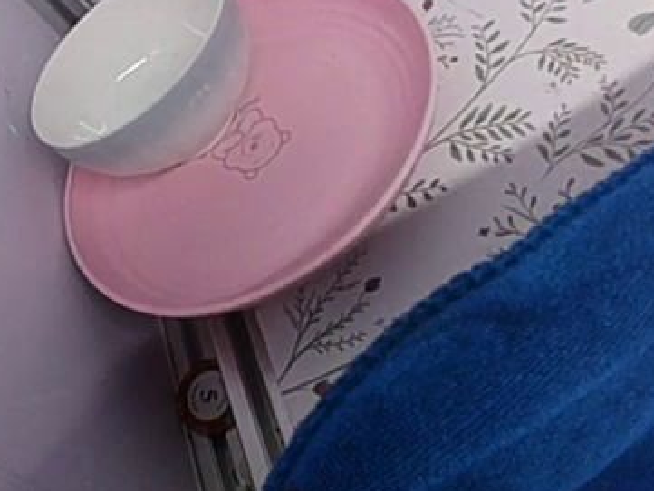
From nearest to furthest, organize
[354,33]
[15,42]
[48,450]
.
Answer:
1. [48,450]
2. [354,33]
3. [15,42]

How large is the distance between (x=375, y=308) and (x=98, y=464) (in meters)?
0.13

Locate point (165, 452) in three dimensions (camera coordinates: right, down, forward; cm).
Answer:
(-7.4, 9.8, 27.2)

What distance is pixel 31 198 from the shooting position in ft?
0.91

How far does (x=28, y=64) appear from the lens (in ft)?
1.10

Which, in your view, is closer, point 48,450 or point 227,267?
point 48,450

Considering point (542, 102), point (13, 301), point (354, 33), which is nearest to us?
point (13, 301)

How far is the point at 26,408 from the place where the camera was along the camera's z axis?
0.667 ft

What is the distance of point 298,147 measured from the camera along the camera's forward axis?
28.4 centimetres

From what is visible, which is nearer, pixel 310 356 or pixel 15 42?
pixel 310 356

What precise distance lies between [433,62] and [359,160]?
53 millimetres

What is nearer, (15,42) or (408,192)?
(408,192)

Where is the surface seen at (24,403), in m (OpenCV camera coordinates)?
(-0.109, 0.060, 0.203)

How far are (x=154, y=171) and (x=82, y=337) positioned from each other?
0.282 feet

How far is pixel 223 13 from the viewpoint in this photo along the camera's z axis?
0.815ft

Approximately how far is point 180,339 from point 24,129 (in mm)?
142

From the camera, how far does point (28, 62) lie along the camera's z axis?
0.34m

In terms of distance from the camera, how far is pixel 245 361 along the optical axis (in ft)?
0.88

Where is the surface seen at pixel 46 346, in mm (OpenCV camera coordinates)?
(-114, 43, 233)

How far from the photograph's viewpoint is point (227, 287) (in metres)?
0.26

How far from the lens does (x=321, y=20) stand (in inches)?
12.01

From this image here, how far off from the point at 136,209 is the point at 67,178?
0.04 metres
